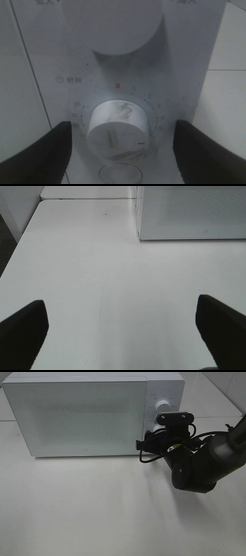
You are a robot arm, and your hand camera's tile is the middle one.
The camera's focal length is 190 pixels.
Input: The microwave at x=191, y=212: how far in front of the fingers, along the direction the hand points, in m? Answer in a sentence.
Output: Along the gripper's pointing direction, the microwave at x=191, y=212 lies ahead of the fingertips by 0.388 m.
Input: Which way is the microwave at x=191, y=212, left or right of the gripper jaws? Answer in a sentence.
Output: Compared with the jaws, the microwave at x=191, y=212 is off to the right.
